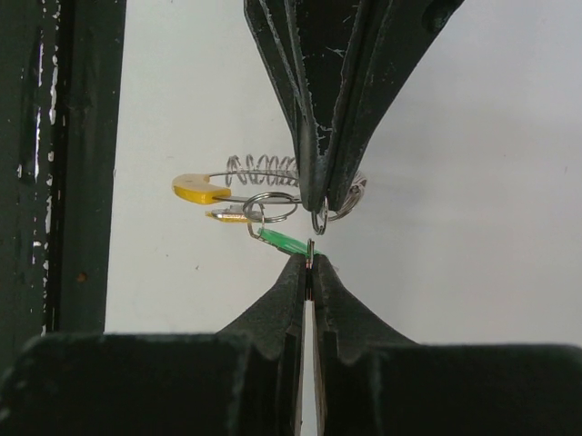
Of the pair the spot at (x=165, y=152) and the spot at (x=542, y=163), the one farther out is the spot at (x=542, y=163).
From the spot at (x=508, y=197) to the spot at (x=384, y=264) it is 187 mm.
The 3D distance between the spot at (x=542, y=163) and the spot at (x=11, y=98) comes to 542 mm.
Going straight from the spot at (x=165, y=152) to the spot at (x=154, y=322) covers 142 mm.
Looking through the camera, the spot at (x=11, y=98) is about 279 mm away.
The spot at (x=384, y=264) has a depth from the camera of 407 mm.
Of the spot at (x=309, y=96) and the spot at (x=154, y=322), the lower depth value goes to the spot at (x=309, y=96).
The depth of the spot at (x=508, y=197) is 456 mm.
